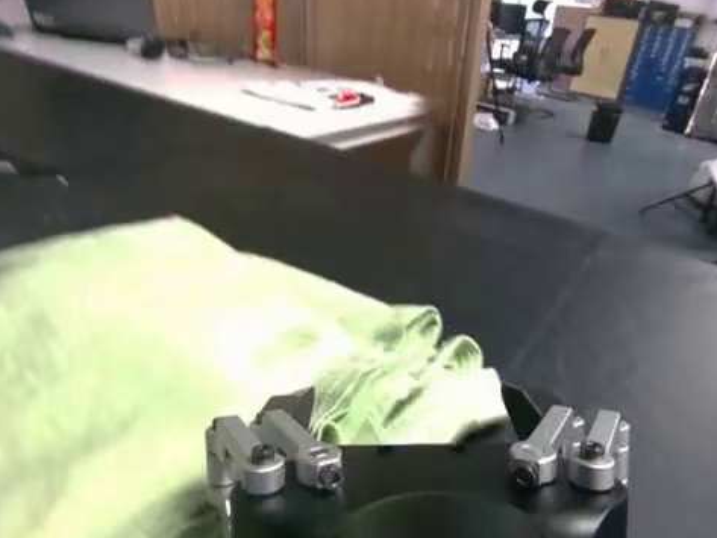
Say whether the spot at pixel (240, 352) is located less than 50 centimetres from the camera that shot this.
yes
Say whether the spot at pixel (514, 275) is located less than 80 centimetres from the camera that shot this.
yes
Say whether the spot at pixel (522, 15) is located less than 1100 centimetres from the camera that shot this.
yes
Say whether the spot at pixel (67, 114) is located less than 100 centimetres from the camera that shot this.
yes
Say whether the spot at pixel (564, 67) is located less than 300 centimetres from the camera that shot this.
no
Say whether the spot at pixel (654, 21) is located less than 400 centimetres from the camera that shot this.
no
